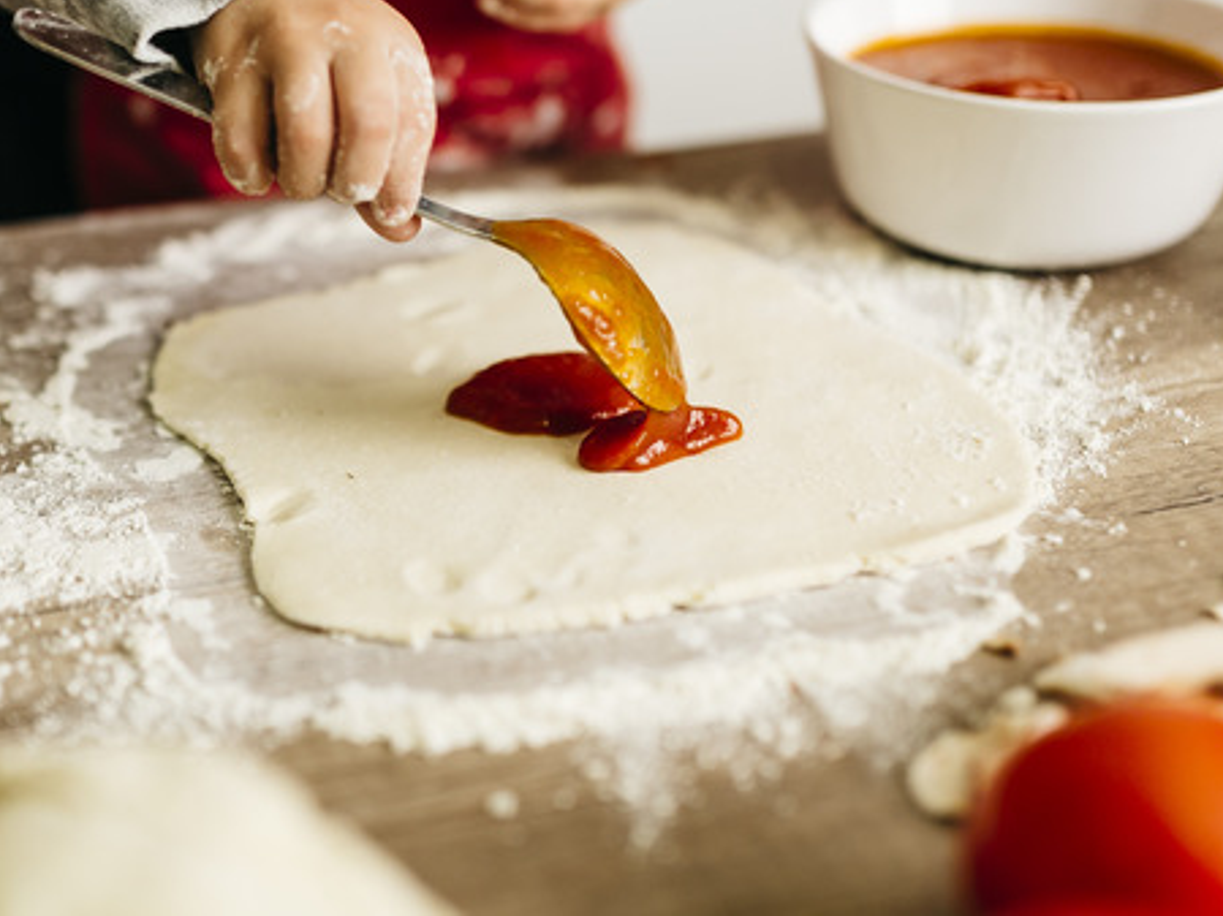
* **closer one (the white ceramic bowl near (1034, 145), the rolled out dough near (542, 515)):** rolled out dough
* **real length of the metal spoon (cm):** 20.2
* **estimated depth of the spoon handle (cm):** 57.4
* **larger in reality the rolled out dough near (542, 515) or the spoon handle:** rolled out dough
